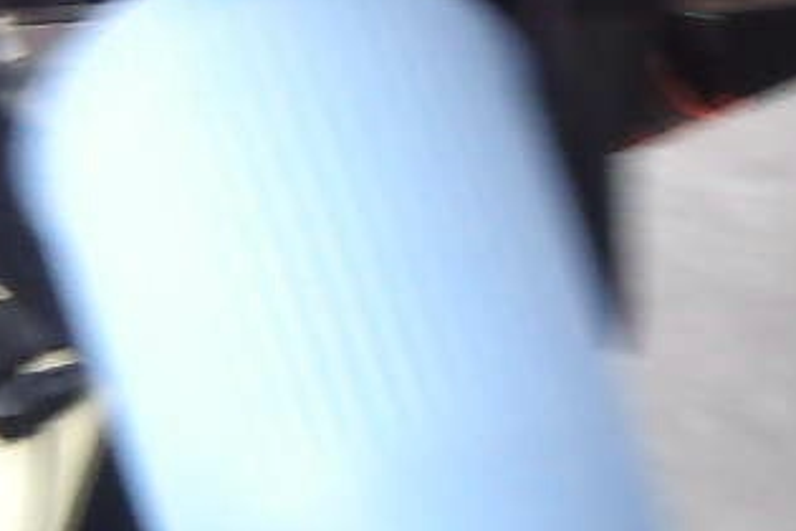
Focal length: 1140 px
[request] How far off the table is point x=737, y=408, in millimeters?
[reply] 0 mm.
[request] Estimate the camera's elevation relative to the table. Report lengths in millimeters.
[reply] 428 mm.
